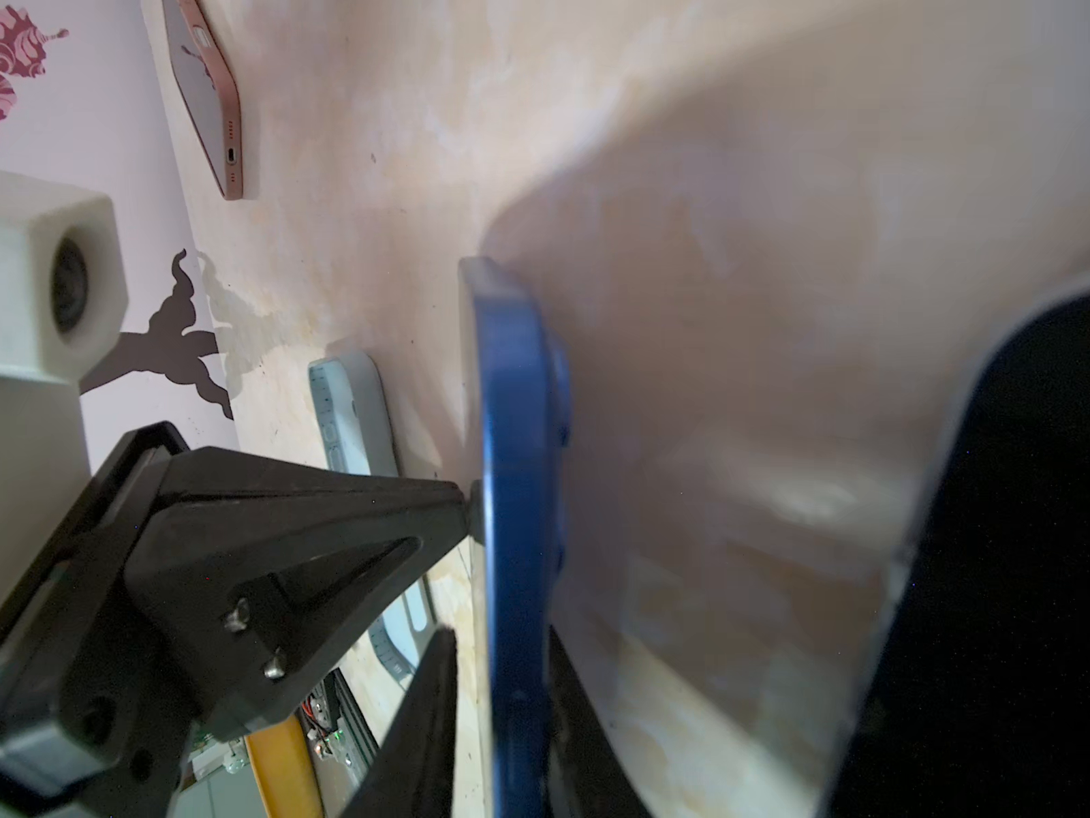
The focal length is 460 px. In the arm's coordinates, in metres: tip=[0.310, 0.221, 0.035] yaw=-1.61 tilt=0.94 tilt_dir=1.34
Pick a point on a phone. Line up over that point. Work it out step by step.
Phone: pixel (202, 75)
Going straight down, the gripper lands at: (579, 601)
Error right in the image ≈ -0.302 m
Error up in the image ≈ 0.162 m
Image right, in the arm's axes = (cos(yaw), sin(yaw)) = (cos(-1.61), sin(-1.61)) = (-0.039, -0.999)
Image up, in the arm's axes = (-sin(yaw), cos(yaw)) = (0.999, -0.039)
Move = error right * image right + error up * image up = -0.302 * (-0.039, -0.999) + 0.162 * (0.999, -0.039) = (0.174, 0.295) m
New position = tip + move = (0.310, 0.221) + (0.174, 0.295) = (0.484, 0.516) m
Distance to move = sqrt(0.174^2 + 0.295^2) = 0.342 m
Already lined up (within 0.02 m)? 0.342 >= 0.02, so no
